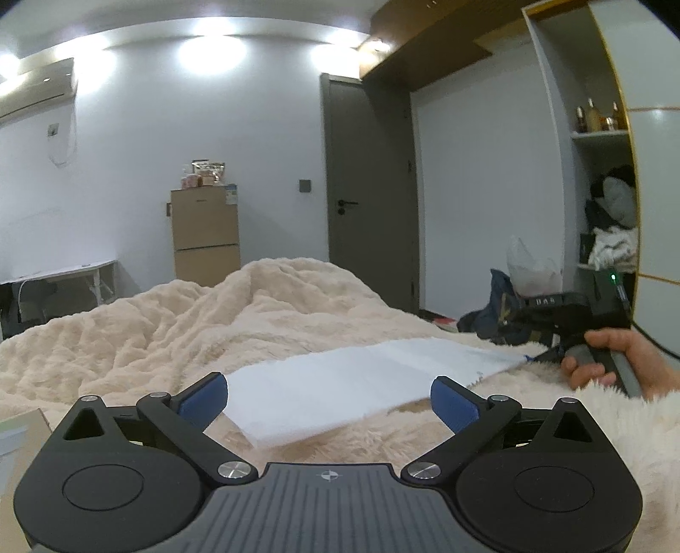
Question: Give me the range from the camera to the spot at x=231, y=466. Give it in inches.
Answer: around 2.4 inches

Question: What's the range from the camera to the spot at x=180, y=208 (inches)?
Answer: around 65.5 inches

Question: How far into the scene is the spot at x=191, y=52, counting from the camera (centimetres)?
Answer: around 180.6 centimetres

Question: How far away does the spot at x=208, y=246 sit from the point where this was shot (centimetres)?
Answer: around 176.9 centimetres

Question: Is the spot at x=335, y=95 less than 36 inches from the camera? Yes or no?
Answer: no

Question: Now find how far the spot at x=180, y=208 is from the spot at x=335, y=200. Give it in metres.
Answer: around 1.227 metres

